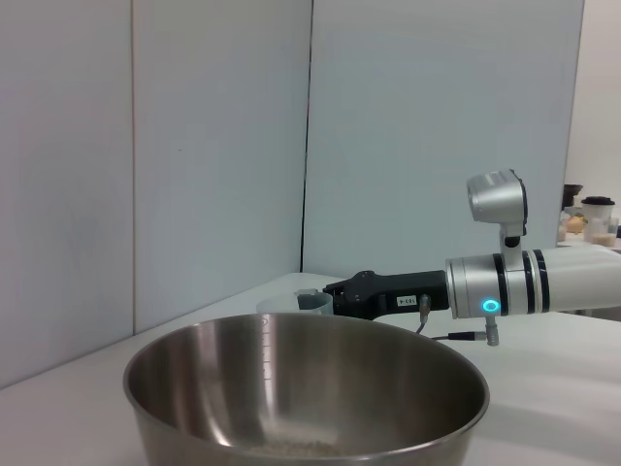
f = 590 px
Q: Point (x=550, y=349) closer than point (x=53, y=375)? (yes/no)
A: no
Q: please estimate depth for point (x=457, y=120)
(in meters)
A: 0.915 meters from the camera.
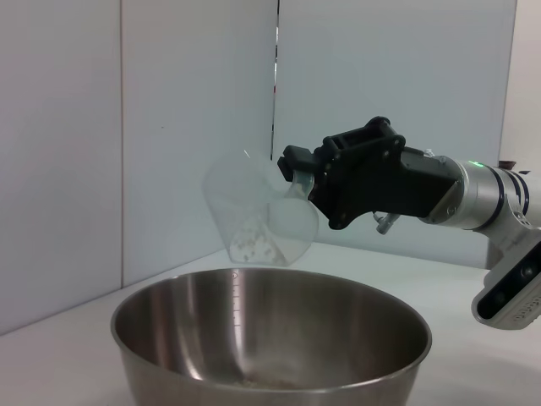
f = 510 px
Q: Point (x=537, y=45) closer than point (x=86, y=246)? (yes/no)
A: no
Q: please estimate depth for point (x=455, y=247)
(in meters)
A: 0.891 meters from the camera.
